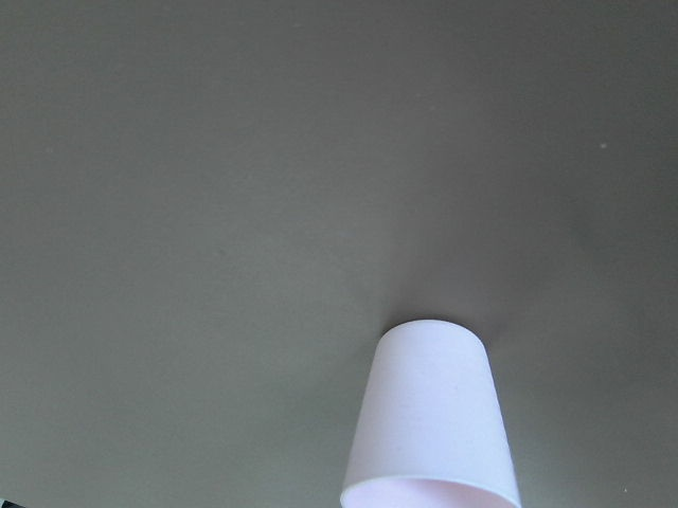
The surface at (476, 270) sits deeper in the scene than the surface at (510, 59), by 7 centimeters.
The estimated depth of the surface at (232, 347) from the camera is 28 centimeters.
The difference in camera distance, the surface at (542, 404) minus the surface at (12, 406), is -8 centimeters.
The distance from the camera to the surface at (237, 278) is 23 centimeters.
